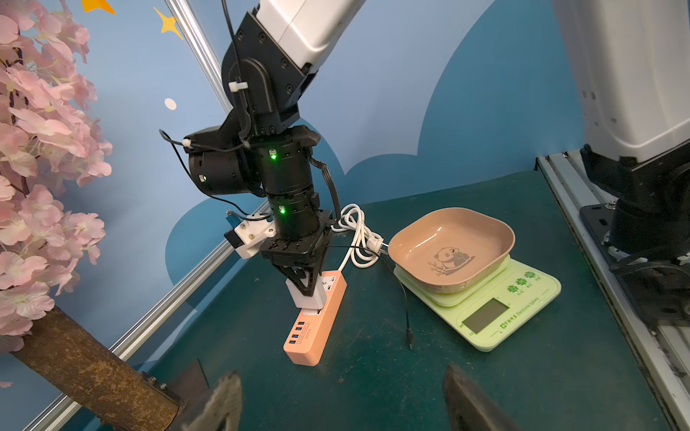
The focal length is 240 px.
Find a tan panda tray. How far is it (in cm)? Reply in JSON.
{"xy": [456, 244], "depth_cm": 36.2}
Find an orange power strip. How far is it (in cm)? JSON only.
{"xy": [305, 343], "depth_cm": 33.4}
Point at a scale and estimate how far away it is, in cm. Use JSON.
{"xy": [487, 310], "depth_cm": 28.9}
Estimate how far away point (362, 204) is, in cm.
72.5
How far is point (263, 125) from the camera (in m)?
0.22
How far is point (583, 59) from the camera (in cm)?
21.5
